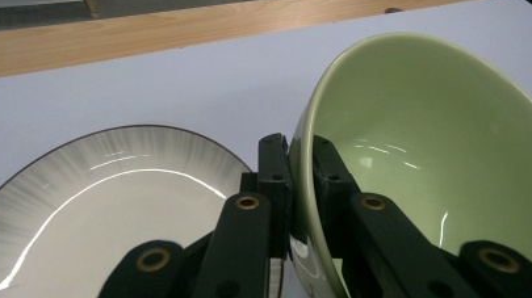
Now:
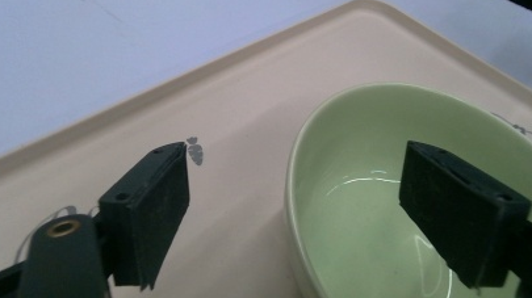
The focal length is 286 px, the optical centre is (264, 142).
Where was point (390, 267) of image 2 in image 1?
out of view
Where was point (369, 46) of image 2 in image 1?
out of view
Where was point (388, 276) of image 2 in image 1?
out of view
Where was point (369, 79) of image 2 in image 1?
out of view
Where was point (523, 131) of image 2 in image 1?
out of view
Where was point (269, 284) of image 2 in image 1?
out of view
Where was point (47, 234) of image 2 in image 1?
on the gripper
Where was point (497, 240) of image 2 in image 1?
on the gripper
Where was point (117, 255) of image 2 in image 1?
on the gripper
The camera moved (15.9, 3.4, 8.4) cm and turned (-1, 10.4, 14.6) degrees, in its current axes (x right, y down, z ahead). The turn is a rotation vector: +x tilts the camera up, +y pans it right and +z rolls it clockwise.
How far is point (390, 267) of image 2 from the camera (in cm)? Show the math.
Same point in image 1: out of view, so can't triangulate
Depth by eye ≈ 14.9 cm
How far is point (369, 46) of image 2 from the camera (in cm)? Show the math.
Same point in image 1: out of view, so can't triangulate
Depth by eye ≈ 26.0 cm
